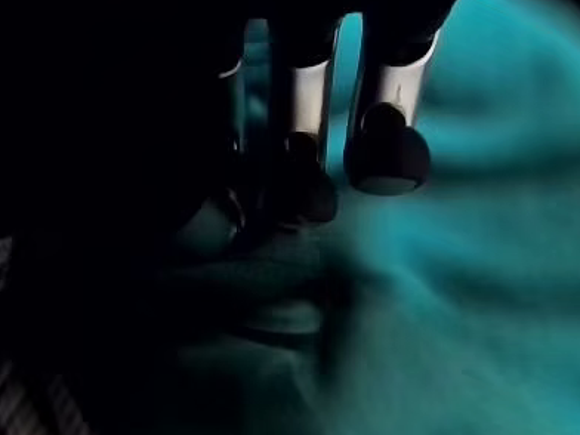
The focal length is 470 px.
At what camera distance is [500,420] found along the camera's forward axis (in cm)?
8.9

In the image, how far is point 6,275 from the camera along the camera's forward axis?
0.196ft

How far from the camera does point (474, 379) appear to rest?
0.09m

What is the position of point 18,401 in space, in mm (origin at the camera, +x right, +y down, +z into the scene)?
(-34, 23, 53)

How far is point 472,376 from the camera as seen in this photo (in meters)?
0.09

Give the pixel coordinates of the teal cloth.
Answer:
(568,271)

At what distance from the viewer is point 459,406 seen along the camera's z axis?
0.09 meters

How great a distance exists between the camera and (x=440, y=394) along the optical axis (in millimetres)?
88

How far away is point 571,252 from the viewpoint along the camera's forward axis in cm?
11.5

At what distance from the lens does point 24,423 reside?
0.170ft
